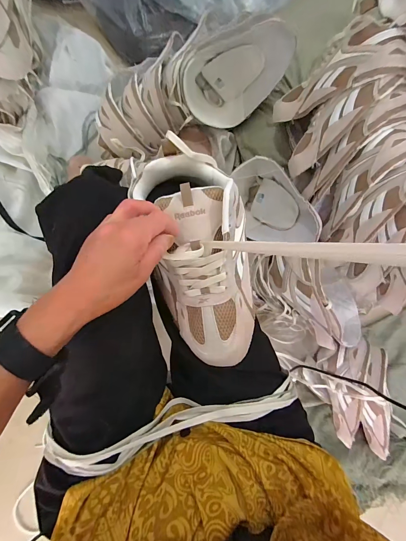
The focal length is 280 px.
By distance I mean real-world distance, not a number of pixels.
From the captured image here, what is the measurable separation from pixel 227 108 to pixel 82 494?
74.1cm

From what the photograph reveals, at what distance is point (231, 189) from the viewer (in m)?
0.288

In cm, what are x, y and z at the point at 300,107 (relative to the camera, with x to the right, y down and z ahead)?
(17.9, -30.0, 51.1)

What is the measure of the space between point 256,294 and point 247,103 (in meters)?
0.430

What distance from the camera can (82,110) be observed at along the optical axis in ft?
2.221

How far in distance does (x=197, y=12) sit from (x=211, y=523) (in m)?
0.927

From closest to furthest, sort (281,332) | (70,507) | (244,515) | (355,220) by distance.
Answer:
1. (244,515)
2. (70,507)
3. (355,220)
4. (281,332)

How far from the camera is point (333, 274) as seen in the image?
0.653 meters

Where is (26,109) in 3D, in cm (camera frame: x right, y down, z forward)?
(-41.1, -37.5, 64.9)

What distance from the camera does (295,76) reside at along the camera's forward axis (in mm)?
623

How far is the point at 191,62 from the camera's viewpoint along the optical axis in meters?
0.574

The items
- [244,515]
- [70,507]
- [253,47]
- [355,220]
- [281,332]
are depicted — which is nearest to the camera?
[244,515]

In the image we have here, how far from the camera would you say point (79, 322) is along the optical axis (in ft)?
0.724

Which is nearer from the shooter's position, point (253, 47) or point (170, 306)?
point (170, 306)

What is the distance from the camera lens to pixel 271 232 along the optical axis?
1.921 feet

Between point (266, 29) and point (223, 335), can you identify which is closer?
point (223, 335)

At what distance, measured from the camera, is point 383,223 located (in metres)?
0.449

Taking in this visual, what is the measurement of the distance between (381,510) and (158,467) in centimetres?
71.5

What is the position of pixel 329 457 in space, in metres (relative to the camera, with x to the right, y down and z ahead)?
(0.150, 0.223, 0.331)

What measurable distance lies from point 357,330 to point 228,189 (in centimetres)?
50.5

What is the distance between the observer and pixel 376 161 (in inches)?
16.85

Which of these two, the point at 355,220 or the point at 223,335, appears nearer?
the point at 223,335

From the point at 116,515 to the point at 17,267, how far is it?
1.759 feet
